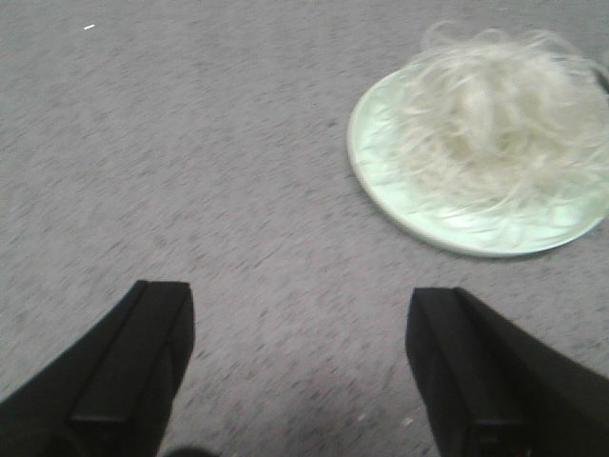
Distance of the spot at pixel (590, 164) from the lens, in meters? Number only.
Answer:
0.304
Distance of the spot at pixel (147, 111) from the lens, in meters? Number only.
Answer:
0.382
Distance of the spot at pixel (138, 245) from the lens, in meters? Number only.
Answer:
0.306
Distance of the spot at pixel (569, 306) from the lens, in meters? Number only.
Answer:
0.279
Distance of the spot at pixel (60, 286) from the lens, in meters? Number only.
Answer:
0.288
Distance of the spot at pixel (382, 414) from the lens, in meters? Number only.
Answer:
0.244
